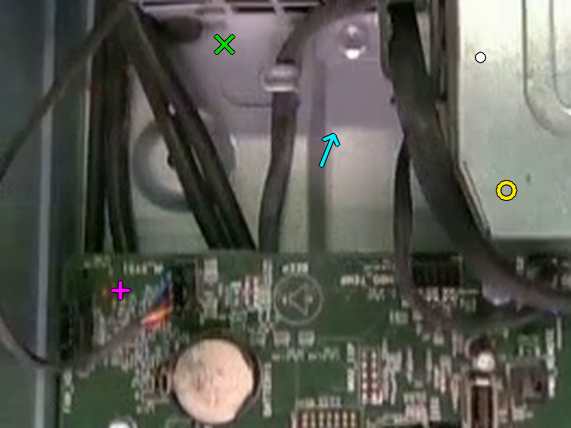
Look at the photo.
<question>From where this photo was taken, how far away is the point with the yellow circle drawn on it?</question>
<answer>13.6 centimeters or so.</answer>
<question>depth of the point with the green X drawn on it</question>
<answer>The depth is 24.0 centimeters.</answer>
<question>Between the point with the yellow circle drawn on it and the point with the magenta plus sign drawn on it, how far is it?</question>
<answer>Straight line: 12.2 centimeters.</answer>
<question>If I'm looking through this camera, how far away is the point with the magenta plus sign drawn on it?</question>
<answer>I'd say 22.8 centimeters.</answer>
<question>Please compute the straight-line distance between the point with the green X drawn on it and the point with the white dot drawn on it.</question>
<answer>That's roughly 11.7 centimeters.</answer>
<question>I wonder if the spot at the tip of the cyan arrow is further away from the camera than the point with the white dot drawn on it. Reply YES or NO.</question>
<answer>YES</answer>
